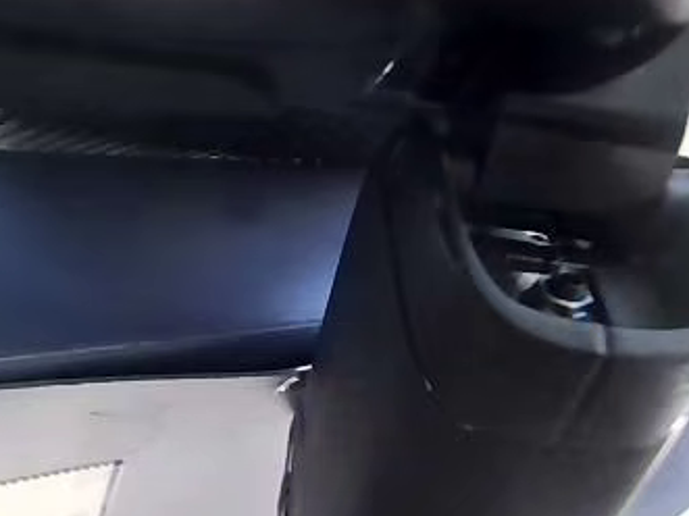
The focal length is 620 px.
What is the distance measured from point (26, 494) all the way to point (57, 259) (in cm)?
4.2

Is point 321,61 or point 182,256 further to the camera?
point 182,256

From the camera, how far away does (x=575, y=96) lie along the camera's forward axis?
5.3 cm

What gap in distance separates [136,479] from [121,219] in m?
0.04

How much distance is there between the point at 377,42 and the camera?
0.05 metres

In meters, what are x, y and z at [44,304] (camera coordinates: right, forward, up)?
(-0.038, 0.074, -0.006)

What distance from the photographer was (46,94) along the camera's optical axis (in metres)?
0.06

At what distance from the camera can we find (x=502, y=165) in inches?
2.14

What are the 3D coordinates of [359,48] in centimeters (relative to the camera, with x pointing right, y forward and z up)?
(0.1, 5.3, 1.7)

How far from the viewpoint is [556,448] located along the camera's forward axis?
52 millimetres

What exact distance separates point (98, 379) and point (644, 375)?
5.9 centimetres

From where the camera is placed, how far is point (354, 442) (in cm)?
6.0

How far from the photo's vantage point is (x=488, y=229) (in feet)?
0.19

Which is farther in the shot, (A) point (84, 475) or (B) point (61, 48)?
(A) point (84, 475)

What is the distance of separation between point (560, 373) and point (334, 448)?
1.00 inches

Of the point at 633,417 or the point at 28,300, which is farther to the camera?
the point at 28,300

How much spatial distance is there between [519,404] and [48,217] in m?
0.07

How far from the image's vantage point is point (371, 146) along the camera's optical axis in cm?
9.1

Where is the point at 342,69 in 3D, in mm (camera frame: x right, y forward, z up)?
(-1, 56, 16)

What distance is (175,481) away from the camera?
0.10 m
